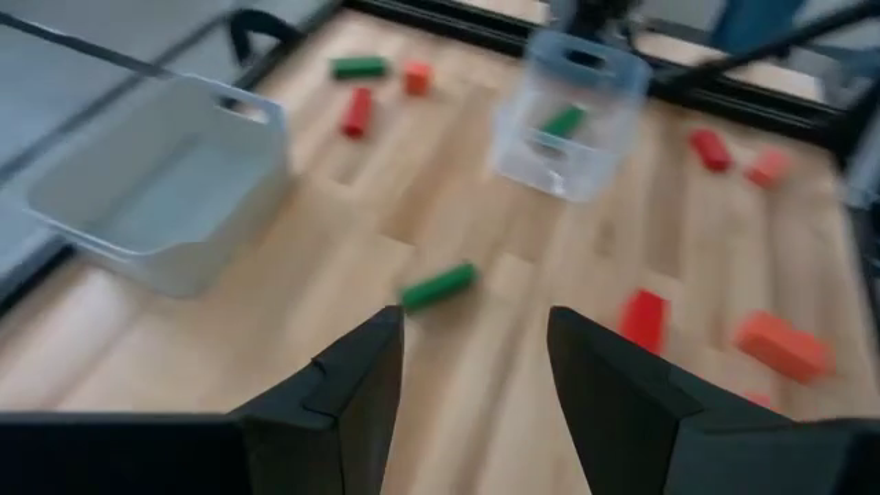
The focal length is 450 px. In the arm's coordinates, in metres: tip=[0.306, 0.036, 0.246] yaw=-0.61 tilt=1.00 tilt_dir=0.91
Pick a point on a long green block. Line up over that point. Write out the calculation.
Long green block: pixel (454, 281)
Spot straight below the gripper: below the image
Gap right in the image ≈ 0.015 m
Gap up in the image ≈ 0.165 m
Image right, in the arm's axes = (cos(yaw), sin(yaw)) = (cos(-0.61), sin(-0.61)) = (0.820, -0.573)
Image up, in the arm's axes = (-sin(yaw), cos(yaw)) = (0.573, 0.820)
Move = gap right × image right + gap up × image up = 0.015 × (0.820, -0.573) + 0.165 × (0.573, 0.820) = (0.107, 0.127) m
Target = tip + move = (0.306, 0.036) + (0.107, 0.127) = (0.413, 0.163) m
Distance to move = √(0.107² + 0.127²) = 0.166 m
Lined up to begin with (within 0.02 m)? 0.166 ≥ 0.02, so no
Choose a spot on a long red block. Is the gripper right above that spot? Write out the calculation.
Long red block: pixel (642, 321)
Spot straight below the gripper: below the image
Gap right in the image ≈ 0.176 m
Gap up in the image ≈ 0.130 m
Image right, in the arm's axes = (cos(yaw), sin(yaw)) = (cos(-0.61), sin(-0.61)) = (0.820, -0.573)
Image up, in the arm's axes = (-sin(yaw), cos(yaw)) = (0.573, 0.820)
Move = gap right × image right + gap up × image up = 0.176 × (0.820, -0.573) + 0.130 × (0.573, 0.820) = (0.219, 0.006) m
Target = tip + move = (0.306, 0.036) + (0.219, 0.006) = (0.525, 0.042) m
Distance to move = √(0.219² + 0.006²) = 0.219 m
Lined up (within 0.02 m)? 0.219 ≥ 0.02, so no
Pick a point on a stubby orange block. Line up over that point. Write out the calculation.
Stubby orange block: pixel (777, 344)
Spot straight below the gripper: below the image
Gap right in the image ≈ 0.294 m
Gap up in the image ≈ 0.114 m
Image right, in the arm's axes = (cos(yaw), sin(yaw)) = (cos(-0.61), sin(-0.61)) = (0.820, -0.573)
Image up, in the arm's axes = (-sin(yaw), cos(yaw)) = (0.573, 0.820)
Move = gap right × image right + gap up × image up = 0.294 × (0.820, -0.573) + 0.114 × (0.573, 0.820) = (0.306, -0.075) m
Target = tip + move = (0.306, 0.036) + (0.306, -0.075) = (0.612, -0.039) m
Distance to move = √(0.306² + (-0.075)²) = 0.315 m
Lined up to begin with (within 0.02 m)? 0.315 ≥ 0.02, so no
